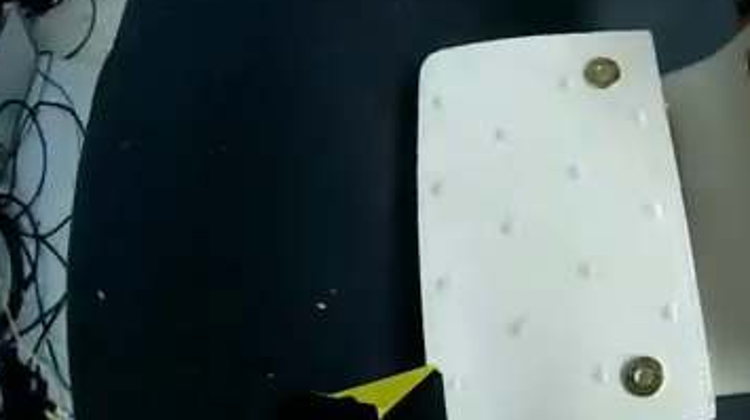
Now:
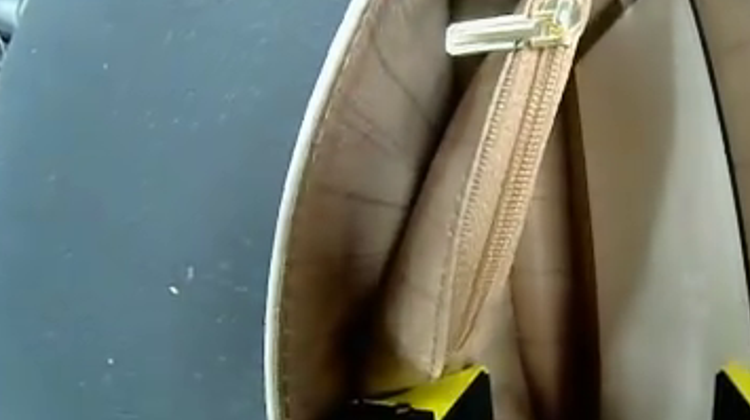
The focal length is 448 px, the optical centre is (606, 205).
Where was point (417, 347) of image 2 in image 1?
[537, 275]
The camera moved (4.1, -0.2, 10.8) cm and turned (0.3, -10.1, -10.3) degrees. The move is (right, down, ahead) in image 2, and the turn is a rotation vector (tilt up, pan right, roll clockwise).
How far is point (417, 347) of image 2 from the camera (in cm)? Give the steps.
Match in image 1: (537, 275)
Lens distortion: too large to triangulate
Estimated depth ≈ 8.9 cm
